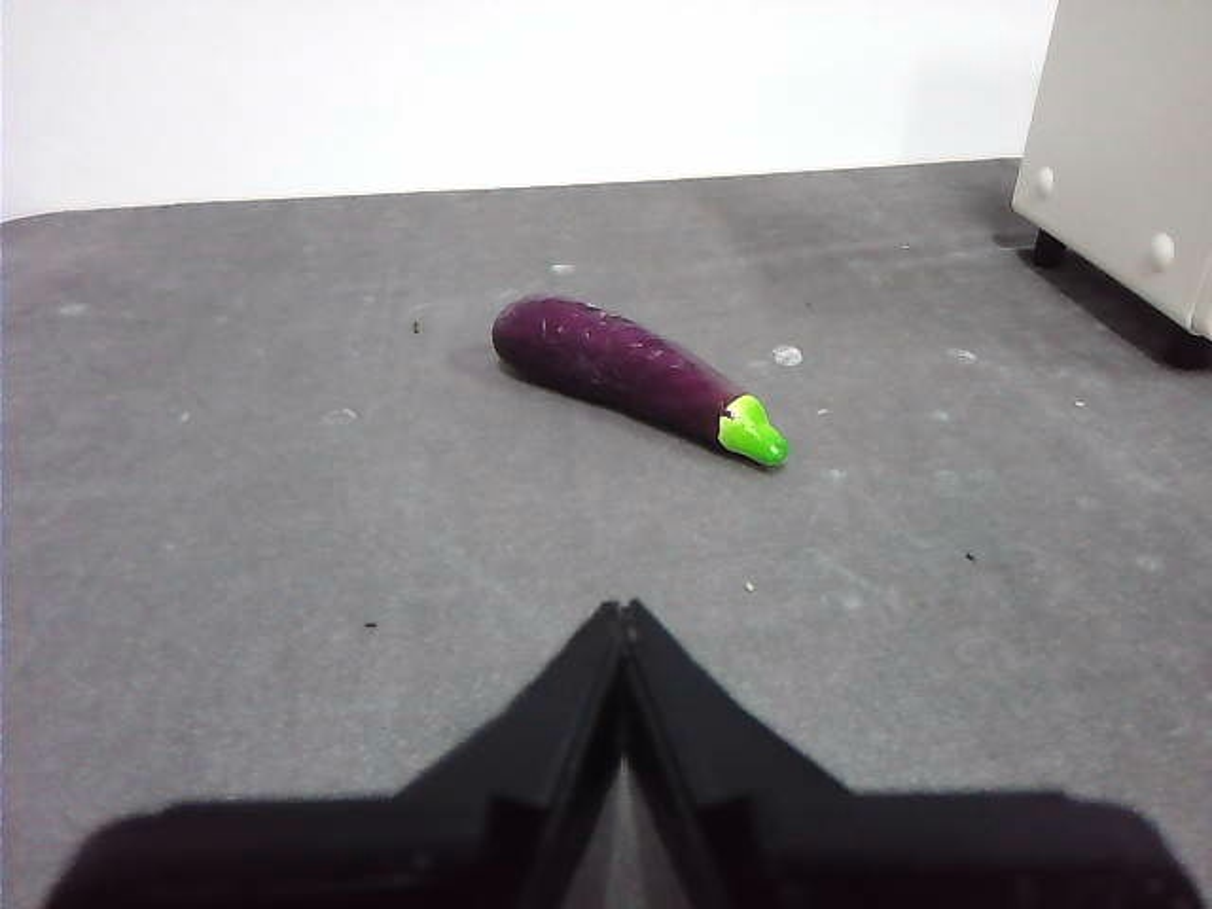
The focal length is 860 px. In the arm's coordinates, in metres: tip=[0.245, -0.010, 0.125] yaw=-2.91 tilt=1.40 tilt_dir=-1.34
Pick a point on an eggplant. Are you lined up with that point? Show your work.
Eggplant: at (574, 349)
Going straight down, the gripper lands: below the picture
Gap right in the picture ~ -0.023 m
Gap up in the picture ~ 0.280 m
Picture right, in the arm's axes = (cos(yaw), sin(yaw)) = (cos(-2.91), sin(-2.91)) = (-0.973, -0.230)
Picture up, in the arm's axes = (-sin(yaw), cos(yaw)) = (0.230, -0.973)
Move = gap right * picture right + gap up * picture up = -0.023 * (-0.973, -0.230) + 0.280 * (0.230, -0.973) = (0.087, -0.267) m
Target = tip + move = (0.245, -0.010) + (0.087, -0.267) = (0.332, -0.277) m
Length of the move = sqrt(0.087**2 + (-0.267)**2) = 0.281 m
Lined up (within 0.02 m)? 0.281 >= 0.02, so no
